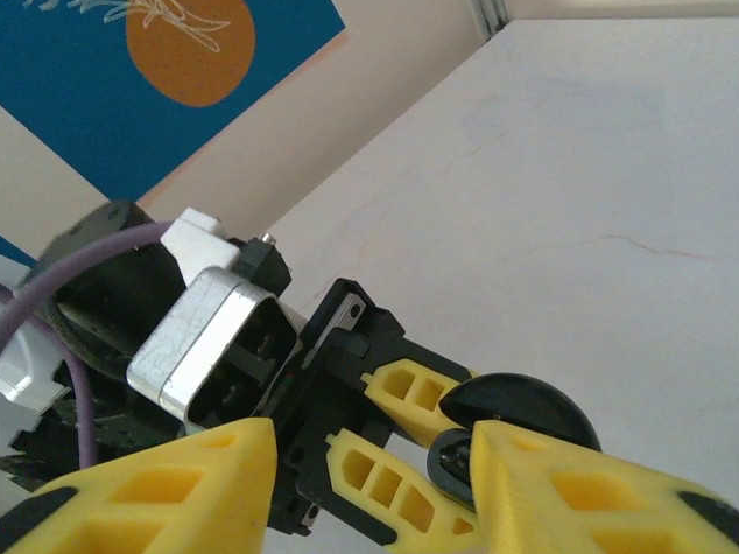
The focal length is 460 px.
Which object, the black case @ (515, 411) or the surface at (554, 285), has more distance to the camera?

The surface at (554, 285)

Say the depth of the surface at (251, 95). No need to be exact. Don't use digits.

Sixty-four centimetres

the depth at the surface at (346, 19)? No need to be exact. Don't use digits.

Sixty-six centimetres

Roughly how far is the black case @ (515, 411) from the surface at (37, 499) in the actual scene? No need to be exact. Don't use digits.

Eleven centimetres

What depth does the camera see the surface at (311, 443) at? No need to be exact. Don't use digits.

Sixteen centimetres

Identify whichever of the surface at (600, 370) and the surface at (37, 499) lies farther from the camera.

The surface at (600, 370)

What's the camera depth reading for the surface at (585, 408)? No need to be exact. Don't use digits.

Thirty centimetres

